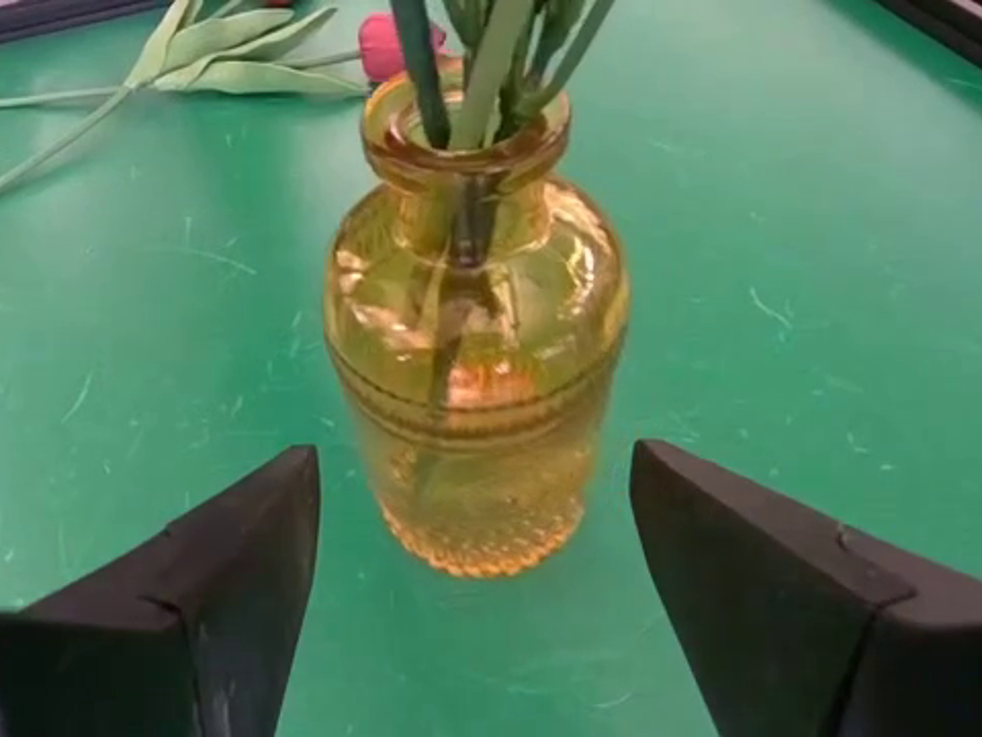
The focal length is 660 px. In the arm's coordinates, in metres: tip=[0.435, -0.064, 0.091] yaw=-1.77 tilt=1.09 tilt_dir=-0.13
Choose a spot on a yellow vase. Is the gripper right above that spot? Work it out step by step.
Yellow vase: pixel (475, 344)
Where the gripper would land: (482, 655)
Error right in the picture ≈ 0.002 m
Error up in the picture ≈ 0.020 m
Picture right, in the arm's axes = (cos(yaw), sin(yaw)) = (cos(-1.77), sin(-1.77)) = (-0.198, -0.980)
Picture up, in the arm's axes = (-sin(yaw), cos(yaw)) = (0.980, -0.198)
Move = error right · picture right + error up · picture up = 0.002 · (-0.198, -0.980) + 0.020 · (0.980, -0.198) = (0.019, -0.006) m
Goal = tip + move = (0.435, -0.064) + (0.019, -0.006) = (0.454, -0.070) m
Length of the move = √(0.019² + (-0.006)²) = 0.01992 m
Lined up (within 0.02 m)? 0.01992 < 0.02, so yes
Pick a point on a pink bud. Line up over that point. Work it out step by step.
Pink bud: pixel (379, 44)
Where the gripper would land: (482, 655)
Error right in the picture ≈ -0.032 m
Error up in the picture ≈ 0.287 m
Picture right, in the arm's axes = (cos(yaw), sin(yaw)) = (cos(-1.77), sin(-1.77)) = (-0.198, -0.980)
Picture up, in the arm's axes = (-sin(yaw), cos(yaw)) = (0.980, -0.198)
Move = error right · picture right + error up · picture up = -0.032 · (-0.198, -0.980) + 0.287 · (0.980, -0.198) = (0.288, -0.025) m
Goal = tip + move = (0.435, -0.064) + (0.288, -0.025) = (0.723, -0.089) m
Length of the move = √(0.288² + (-0.025)²) = 0.289 m
Lined up already (within 0.02 m)? 0.289 ≥ 0.02, so no
